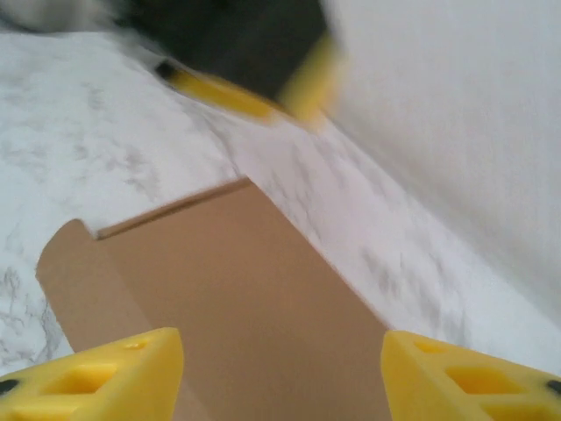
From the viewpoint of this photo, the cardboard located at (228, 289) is 0.28 meters away.
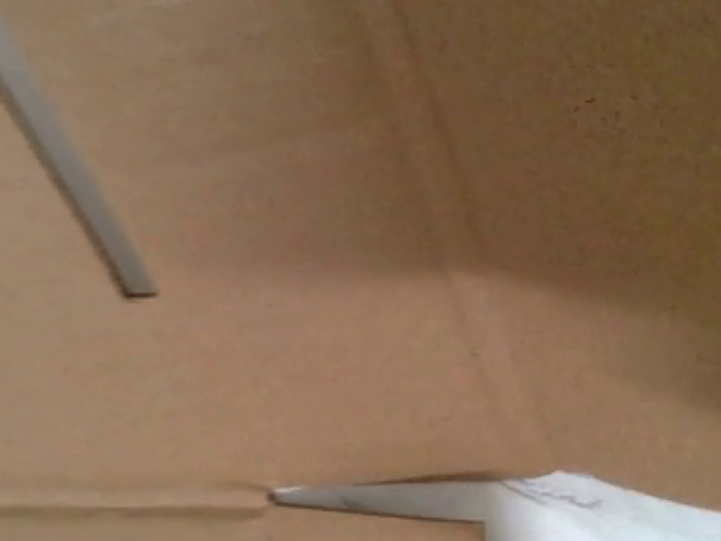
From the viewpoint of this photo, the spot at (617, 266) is 0.13 meters away.
